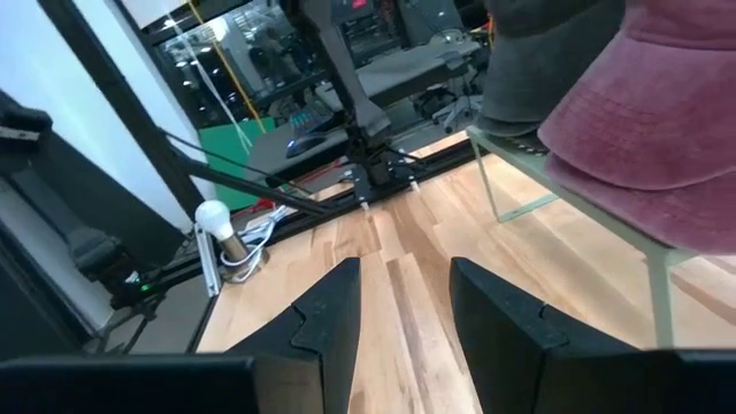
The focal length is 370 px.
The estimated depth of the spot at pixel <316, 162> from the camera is 1085 millimetres.
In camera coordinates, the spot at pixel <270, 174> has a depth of 1061 millimetres.
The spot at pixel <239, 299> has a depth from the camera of 645 millimetres.
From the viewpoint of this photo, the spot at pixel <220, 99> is 3764 millimetres away.
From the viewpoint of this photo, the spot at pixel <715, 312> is 318 millimetres away.
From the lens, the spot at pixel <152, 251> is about 3221 millimetres away.
